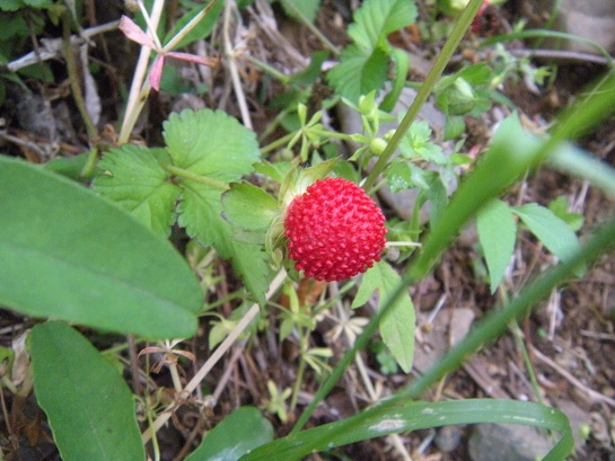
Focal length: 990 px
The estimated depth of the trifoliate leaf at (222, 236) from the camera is 4.8 in.
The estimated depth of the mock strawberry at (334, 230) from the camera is 4.4 in.
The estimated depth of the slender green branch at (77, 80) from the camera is 5.6 in.
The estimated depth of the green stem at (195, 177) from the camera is 4.9 in.
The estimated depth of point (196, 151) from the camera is 5.0 in.
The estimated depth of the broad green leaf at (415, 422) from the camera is 4.5 in.
